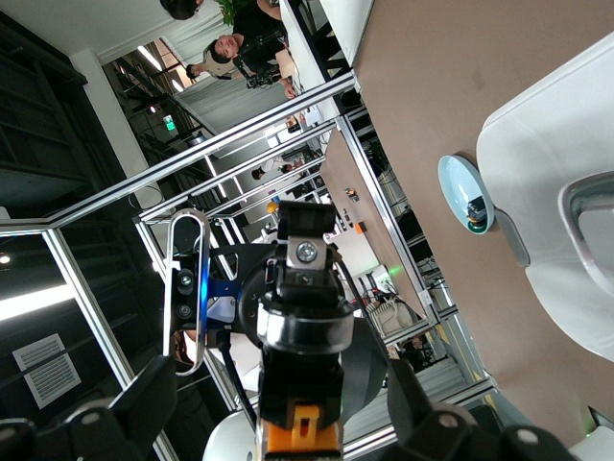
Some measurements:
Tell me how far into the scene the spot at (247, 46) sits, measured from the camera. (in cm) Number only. 259.8
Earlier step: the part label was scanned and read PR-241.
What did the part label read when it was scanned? PR-241
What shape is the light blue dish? The light blue dish is round.
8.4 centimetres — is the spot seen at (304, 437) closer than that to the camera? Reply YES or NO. NO
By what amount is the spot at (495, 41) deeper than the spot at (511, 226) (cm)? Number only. 14.5
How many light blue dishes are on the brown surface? One
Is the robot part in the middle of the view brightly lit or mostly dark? Mostly dark
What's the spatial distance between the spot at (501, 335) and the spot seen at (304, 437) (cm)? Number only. 104.4
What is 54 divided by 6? Nine
